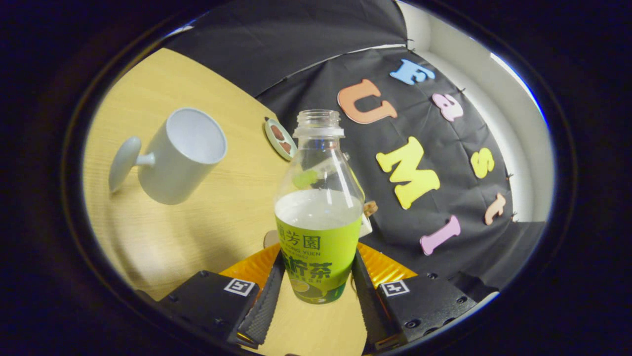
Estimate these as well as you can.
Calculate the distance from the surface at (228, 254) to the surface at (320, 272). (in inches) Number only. 6.5
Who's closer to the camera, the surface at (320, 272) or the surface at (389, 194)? surface at (320, 272)
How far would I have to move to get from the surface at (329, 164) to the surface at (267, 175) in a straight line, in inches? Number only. 14.0
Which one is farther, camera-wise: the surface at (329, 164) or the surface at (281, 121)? surface at (281, 121)
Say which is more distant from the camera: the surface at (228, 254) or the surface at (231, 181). surface at (231, 181)
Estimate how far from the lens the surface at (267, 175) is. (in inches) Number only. 16.4
